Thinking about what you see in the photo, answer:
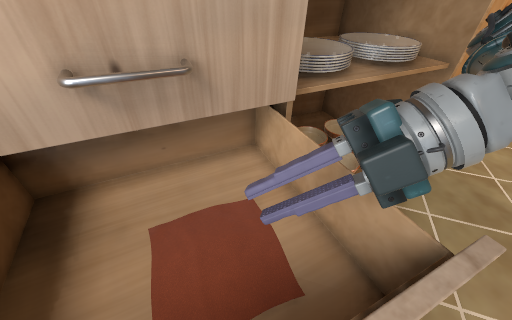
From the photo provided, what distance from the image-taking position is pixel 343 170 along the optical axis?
1.087 feet

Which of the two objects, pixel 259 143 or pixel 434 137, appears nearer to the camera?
pixel 434 137

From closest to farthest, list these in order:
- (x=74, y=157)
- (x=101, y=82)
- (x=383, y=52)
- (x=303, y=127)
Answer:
(x=101, y=82) < (x=74, y=157) < (x=383, y=52) < (x=303, y=127)

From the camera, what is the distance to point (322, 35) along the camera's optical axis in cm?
99.7

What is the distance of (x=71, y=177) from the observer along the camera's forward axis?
45.2cm

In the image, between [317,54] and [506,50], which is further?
[317,54]

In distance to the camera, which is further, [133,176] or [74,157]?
[133,176]

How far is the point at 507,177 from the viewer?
1.012m

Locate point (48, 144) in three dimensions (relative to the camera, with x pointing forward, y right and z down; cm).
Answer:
(30.4, -27.9, -2.1)

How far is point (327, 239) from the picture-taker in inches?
15.28

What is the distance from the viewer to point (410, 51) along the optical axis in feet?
2.093

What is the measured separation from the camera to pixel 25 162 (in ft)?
1.321

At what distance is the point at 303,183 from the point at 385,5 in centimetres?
79.6

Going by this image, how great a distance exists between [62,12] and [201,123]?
11.54 inches

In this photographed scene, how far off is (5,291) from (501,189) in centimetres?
152.0

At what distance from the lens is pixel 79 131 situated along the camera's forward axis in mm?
312

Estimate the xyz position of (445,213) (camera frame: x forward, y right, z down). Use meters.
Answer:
(0.841, 0.705, 0.199)

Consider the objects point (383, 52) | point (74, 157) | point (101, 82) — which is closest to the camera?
point (101, 82)

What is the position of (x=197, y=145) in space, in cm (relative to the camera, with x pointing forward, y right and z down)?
(54.0, -14.0, -3.5)

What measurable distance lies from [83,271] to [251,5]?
0.458m

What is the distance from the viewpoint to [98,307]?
0.984 ft

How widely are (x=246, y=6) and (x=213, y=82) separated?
0.374 feet

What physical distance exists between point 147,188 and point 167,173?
0.055m
